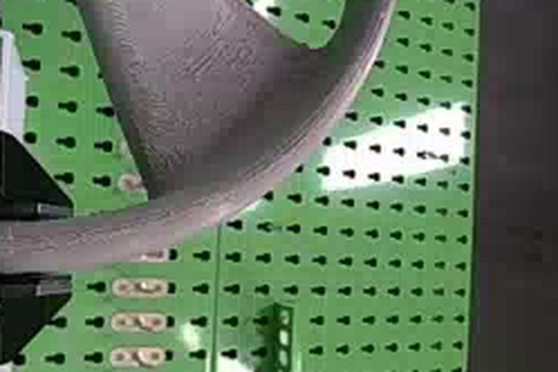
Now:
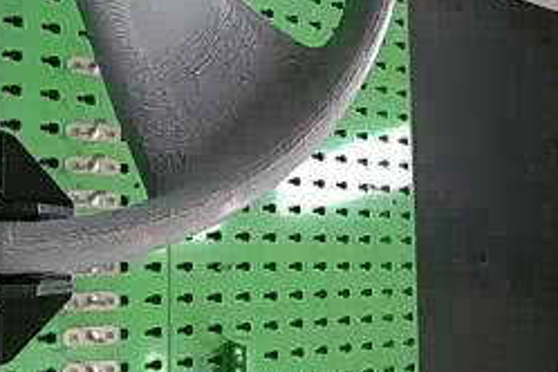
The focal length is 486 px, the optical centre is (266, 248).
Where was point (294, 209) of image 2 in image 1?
[349, 173]
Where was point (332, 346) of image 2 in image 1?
[380, 316]
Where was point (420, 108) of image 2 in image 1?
[486, 74]
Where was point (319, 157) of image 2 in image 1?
[377, 121]
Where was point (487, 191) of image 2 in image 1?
[551, 168]
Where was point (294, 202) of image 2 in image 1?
[349, 167]
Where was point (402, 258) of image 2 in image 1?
[457, 231]
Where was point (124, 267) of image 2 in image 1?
hidden
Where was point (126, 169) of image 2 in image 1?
hidden
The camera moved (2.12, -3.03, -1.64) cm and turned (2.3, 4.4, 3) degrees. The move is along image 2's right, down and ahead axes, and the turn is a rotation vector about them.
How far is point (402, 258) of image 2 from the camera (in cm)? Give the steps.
Same point in image 1: (457, 231)
Lens distortion: small
Without the rotation = (457, 231) rotated by (-2.3, -4.4, -3) degrees = (414, 242)
Disparity in y = 242 - 258 = -16 px
Pixels from centre = 242 - 248 = -6 px
Depth = (focal length · move down - pixels from centre · move ahead) / disparity = (486 · (-3.03) - (-6) · (-1.64)) / (-16) = (-1472.58 - 9.84) / (-16) = -1482.42 / (-16) = 92.7 cm
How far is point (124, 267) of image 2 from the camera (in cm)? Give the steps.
Same point in image 1: hidden, so can't triangulate
Depth by eye ≈ 72.0 cm
